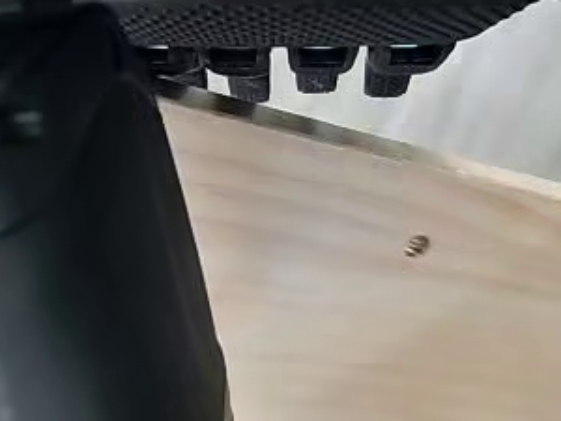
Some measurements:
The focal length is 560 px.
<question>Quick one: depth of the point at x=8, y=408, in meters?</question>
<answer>0.051</answer>
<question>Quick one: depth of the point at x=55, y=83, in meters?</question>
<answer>0.047</answer>
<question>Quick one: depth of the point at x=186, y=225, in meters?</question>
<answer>0.068</answer>
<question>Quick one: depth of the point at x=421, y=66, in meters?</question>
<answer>0.111</answer>
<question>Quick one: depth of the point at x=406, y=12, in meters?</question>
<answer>0.065</answer>
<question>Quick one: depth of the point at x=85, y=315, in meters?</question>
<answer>0.051</answer>
